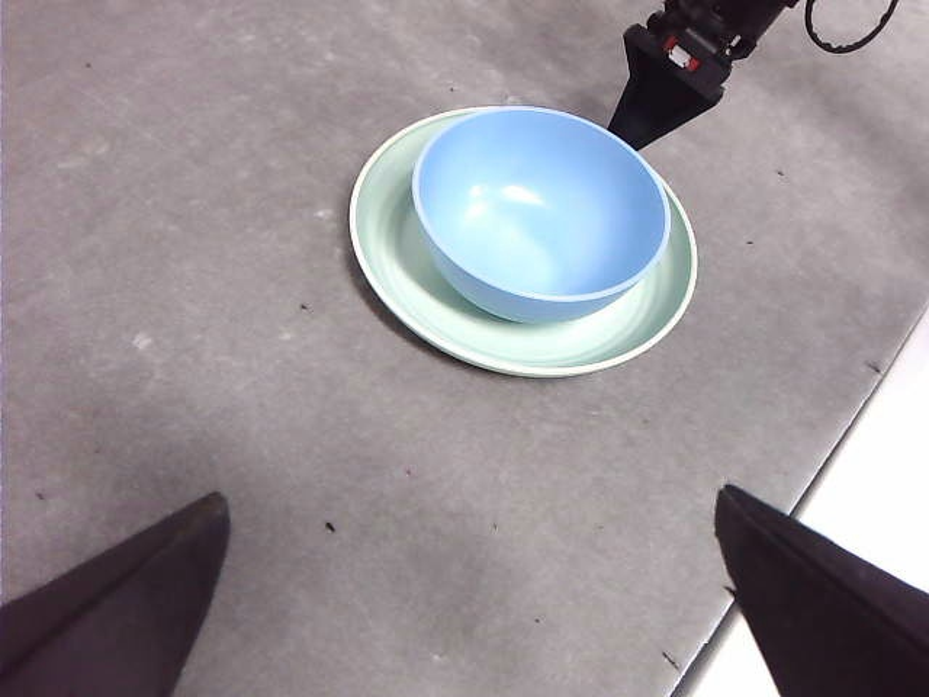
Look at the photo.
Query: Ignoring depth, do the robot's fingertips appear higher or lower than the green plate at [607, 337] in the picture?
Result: lower
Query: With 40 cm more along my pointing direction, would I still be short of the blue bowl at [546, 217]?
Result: no
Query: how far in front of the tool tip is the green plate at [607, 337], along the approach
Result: 24.3 cm
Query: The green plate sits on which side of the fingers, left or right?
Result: right
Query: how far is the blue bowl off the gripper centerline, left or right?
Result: right: 4.2 cm
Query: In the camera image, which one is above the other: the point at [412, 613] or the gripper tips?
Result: the gripper tips
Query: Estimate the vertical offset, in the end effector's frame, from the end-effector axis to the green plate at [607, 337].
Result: down: 5.2 cm
